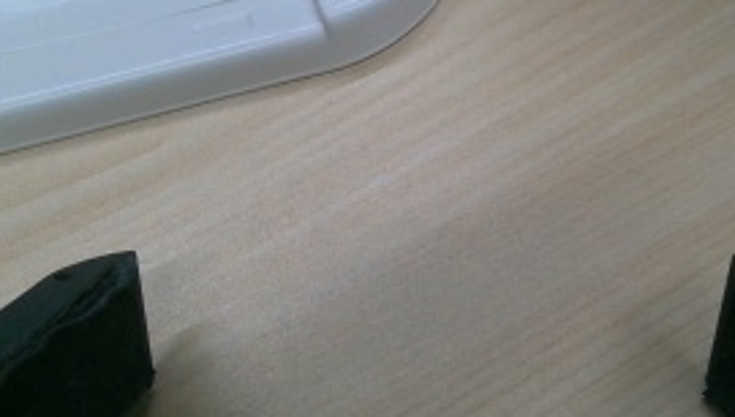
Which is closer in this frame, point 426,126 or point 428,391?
point 428,391

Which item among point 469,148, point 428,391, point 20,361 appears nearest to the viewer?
point 20,361

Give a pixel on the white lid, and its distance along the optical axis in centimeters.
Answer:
(72, 44), 12.4 centimeters

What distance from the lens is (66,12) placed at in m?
0.130

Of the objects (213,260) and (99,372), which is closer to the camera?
(99,372)

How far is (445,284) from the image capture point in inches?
4.23

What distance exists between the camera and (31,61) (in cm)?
12.1

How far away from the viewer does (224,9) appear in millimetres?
127

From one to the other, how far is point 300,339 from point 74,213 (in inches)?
2.04

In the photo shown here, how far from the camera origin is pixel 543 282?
0.107 metres

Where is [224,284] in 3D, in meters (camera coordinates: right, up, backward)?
(-0.026, -0.014, -0.108)

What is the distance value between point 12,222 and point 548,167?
0.348ft

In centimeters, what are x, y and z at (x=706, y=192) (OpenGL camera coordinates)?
(6.7, 0.3, -11.6)

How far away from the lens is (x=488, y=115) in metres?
0.126

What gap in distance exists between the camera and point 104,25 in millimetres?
127

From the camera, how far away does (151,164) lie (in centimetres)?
12.1

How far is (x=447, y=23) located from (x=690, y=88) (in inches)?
2.16

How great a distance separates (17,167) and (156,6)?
0.145 feet
